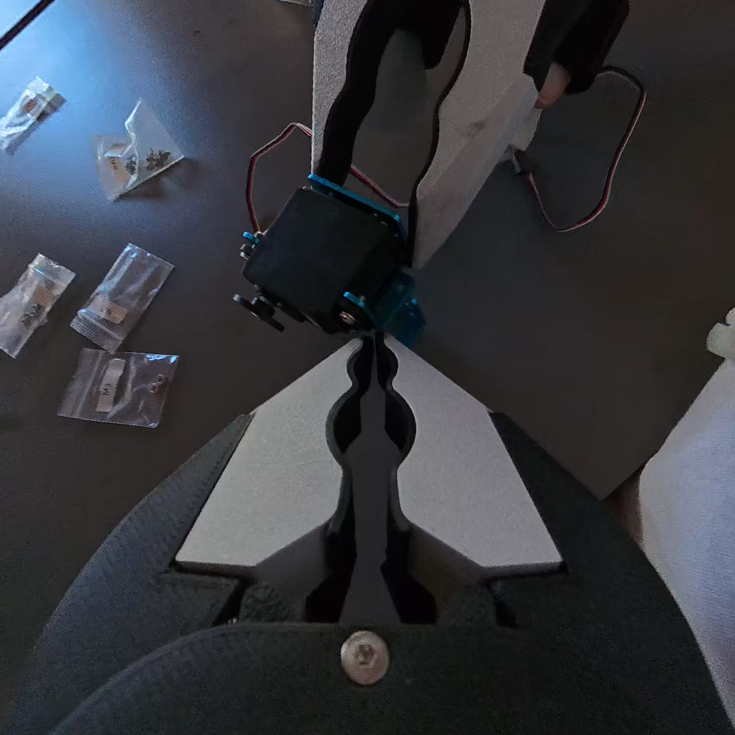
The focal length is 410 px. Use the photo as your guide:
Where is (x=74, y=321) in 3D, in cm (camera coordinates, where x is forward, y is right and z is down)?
(24.8, -17.4, -2.7)

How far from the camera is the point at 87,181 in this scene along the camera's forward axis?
11.38 inches

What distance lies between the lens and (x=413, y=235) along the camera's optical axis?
0.143 metres

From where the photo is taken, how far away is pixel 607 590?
0.059 m

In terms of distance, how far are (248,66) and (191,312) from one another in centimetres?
17.8

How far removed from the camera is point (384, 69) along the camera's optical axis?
0.516 ft

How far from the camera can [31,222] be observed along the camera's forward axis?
29.3 centimetres

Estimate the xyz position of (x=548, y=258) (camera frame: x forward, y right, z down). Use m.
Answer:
(0.178, 0.081, -0.048)

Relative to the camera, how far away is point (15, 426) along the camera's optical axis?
239 millimetres

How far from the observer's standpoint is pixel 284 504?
74mm

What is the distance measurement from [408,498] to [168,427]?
0.172 meters

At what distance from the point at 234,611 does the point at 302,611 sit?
112 millimetres

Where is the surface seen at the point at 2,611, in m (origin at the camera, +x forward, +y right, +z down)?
(0.204, -0.180, 0.121)

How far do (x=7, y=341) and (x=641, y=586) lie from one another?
335mm

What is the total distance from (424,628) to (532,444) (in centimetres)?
4.7

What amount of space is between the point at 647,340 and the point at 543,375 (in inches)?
1.61

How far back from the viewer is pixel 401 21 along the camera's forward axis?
0.486ft

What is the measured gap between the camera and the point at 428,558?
0.068 m
